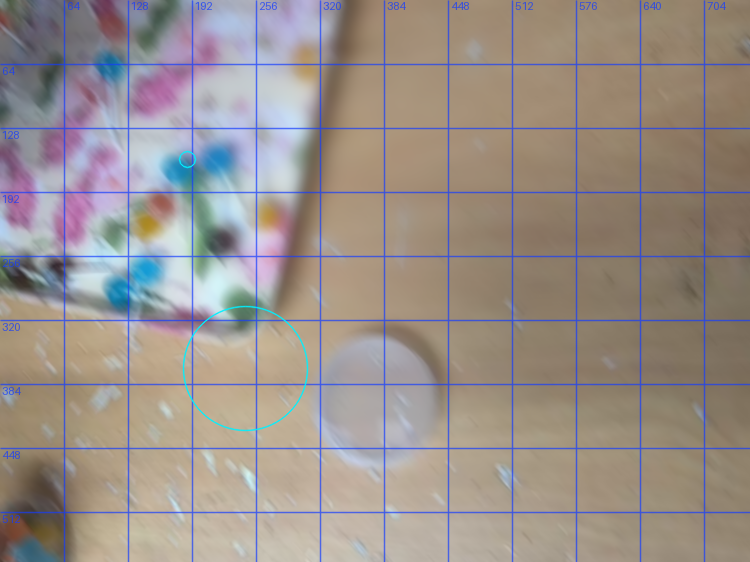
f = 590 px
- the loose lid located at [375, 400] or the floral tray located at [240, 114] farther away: the floral tray
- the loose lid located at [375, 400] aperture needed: 0.06 meters
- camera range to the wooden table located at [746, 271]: 0.22 meters
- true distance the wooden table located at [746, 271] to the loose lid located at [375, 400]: 0.15 meters
